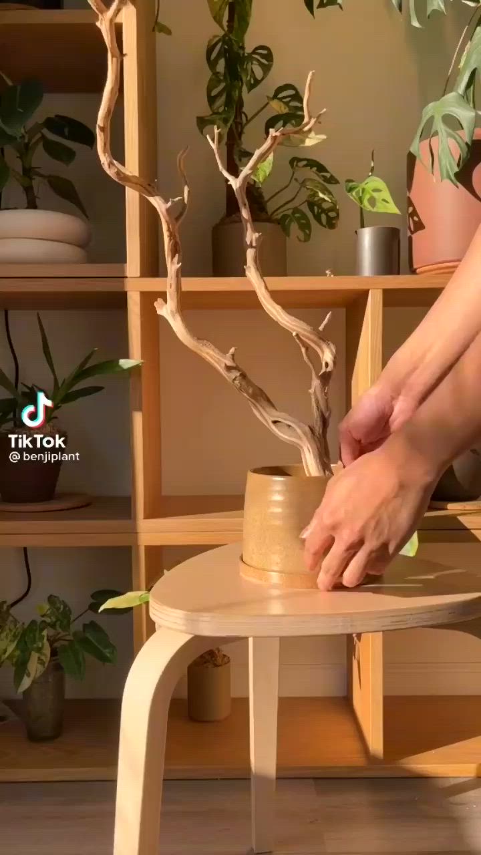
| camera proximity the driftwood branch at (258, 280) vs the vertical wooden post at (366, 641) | driftwood branch |
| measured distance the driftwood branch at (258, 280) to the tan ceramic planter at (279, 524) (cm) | 31.5 |
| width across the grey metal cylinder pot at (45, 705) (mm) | 65 |
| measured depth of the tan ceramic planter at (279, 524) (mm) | 1307 |
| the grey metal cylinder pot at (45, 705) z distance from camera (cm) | 178.4 |
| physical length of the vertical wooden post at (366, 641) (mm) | 704 |
